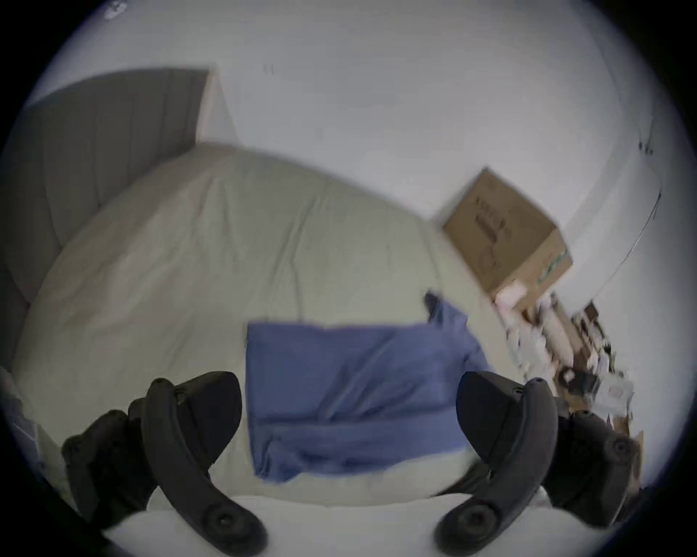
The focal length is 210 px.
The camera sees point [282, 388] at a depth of 26 cm.
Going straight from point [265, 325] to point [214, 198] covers 40 cm.
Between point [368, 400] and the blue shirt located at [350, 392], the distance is 3 cm.
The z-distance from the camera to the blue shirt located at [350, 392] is 30 cm.
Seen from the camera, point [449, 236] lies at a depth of 119 cm.
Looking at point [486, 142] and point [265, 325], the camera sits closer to point [265, 325].
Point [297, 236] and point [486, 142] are 119 cm apart.
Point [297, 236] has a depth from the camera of 50 cm.
